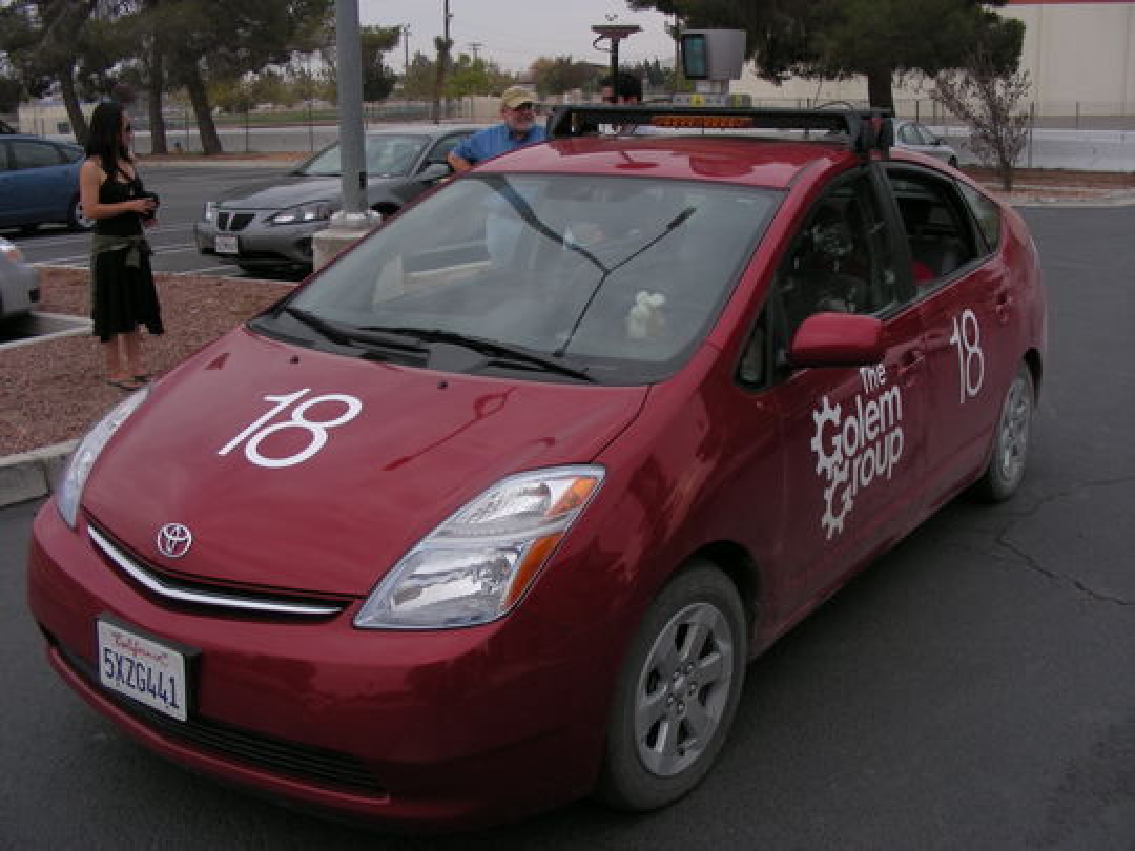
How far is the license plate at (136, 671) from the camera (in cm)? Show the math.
Edges: (98, 621), (185, 721)
True size ≈ 28.6 cm
Apparent size = √((185 - 98)² + (721 - 621)²) = 133 px
Focal length ≈ 1250 px
Distance = focal length · true size / apparent size = 1250 · 28.6 / 133 = 268.8 cm
